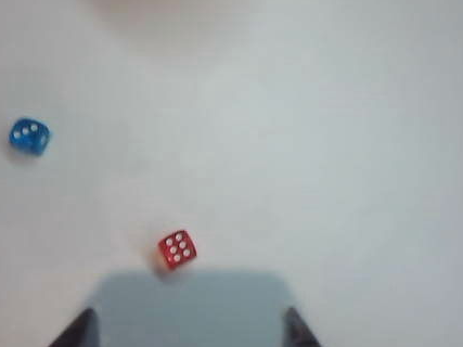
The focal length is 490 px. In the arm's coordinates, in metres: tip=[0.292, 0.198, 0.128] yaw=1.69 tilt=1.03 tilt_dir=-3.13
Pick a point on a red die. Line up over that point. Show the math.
Red die: at (175, 249)
Going straight down, the gripper lands at: (168, 336)
Gap right in the picture: about -0.001 m
Gap up in the picture: about 0.028 m
Picture right, in the arm's axes = (cos(yaw), sin(yaw)) = (cos(1.69), sin(1.69)) = (-0.119, 0.993)
Picture up, in the arm's axes = (-sin(yaw), cos(yaw)) = (-0.993, -0.119)
Move = gap right * picture right + gap up * picture up = -0.001 * (-0.119, 0.993) + 0.028 * (-0.993, -0.119) = (-0.028, -0.004) m
New position = tip + move = (0.292, 0.198) + (-0.028, -0.004) = (0.264, 0.194) m
Distance to move = sqrt((-0.028)^2 + (-0.004)^2) = 0.028 m
Lined up before moving (within 0.02 m)? 0.028 >= 0.02, so no
